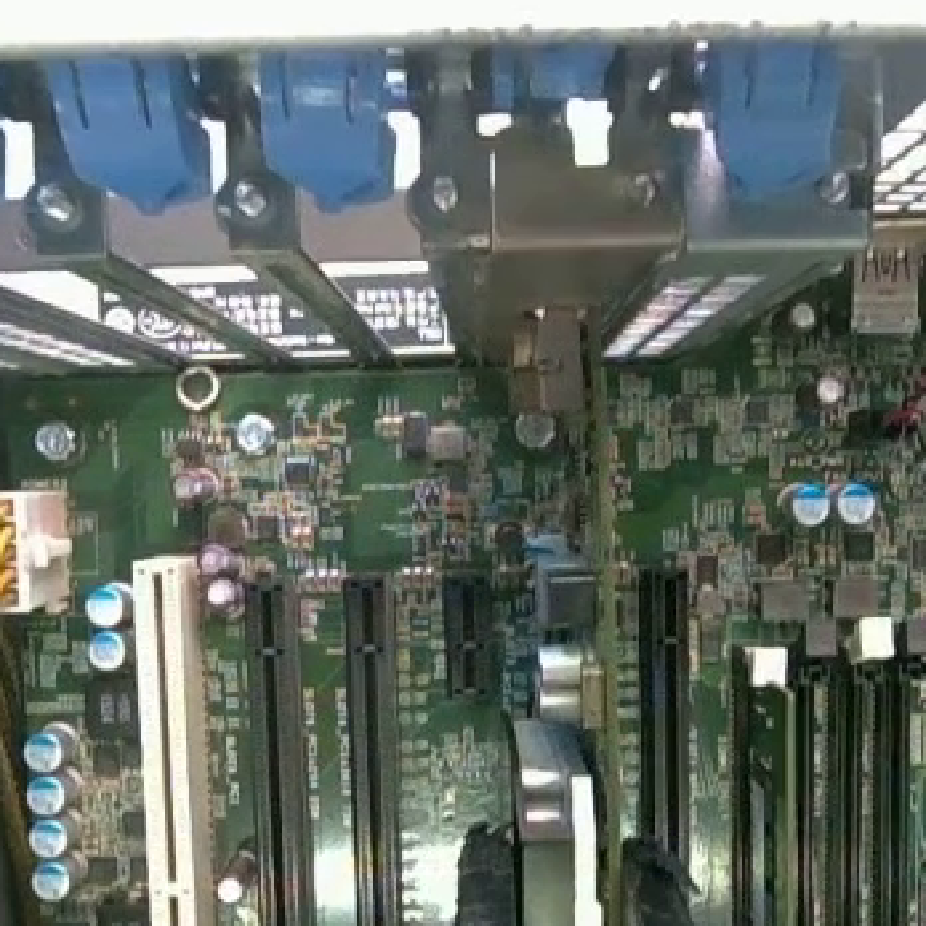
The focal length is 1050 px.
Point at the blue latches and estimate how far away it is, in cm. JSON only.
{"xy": [129, 123], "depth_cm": 9.4}
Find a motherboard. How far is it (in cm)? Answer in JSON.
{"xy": [384, 472], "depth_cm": 21.9}
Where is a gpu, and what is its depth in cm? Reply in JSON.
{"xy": [560, 791], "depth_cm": 14.5}
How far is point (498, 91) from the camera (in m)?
0.105
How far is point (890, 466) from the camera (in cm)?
22.0
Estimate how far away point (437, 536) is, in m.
0.220
